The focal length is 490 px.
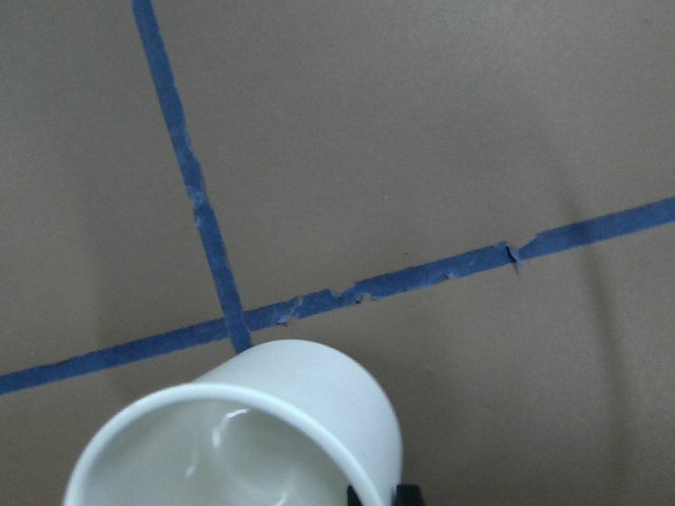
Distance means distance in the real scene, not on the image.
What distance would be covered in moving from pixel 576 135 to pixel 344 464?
0.155 meters

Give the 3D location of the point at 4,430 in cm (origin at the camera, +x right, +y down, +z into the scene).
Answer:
(-16.7, 9.0, 24.2)

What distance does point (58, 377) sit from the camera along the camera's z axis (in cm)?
23.6

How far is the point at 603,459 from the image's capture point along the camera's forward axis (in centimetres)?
20.3

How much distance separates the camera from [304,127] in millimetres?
214

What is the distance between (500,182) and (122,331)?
184 millimetres

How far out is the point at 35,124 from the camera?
9.09 inches

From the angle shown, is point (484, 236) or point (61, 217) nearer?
point (484, 236)

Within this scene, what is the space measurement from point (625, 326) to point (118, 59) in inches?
9.84

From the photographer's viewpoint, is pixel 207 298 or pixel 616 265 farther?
pixel 207 298

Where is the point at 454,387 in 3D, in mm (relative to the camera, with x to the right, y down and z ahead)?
(50, 59, 211)

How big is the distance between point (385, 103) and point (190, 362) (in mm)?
146

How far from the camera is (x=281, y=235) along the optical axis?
0.715 feet

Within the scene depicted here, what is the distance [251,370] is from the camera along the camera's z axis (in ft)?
0.572

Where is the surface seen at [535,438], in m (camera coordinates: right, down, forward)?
(0.083, 0.079, 0.207)

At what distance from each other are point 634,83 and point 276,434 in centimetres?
20.4

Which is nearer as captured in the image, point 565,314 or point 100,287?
point 565,314

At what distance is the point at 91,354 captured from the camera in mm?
233

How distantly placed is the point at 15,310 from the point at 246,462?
13.8cm

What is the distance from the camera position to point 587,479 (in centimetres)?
20.4

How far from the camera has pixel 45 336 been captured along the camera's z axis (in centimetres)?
23.6
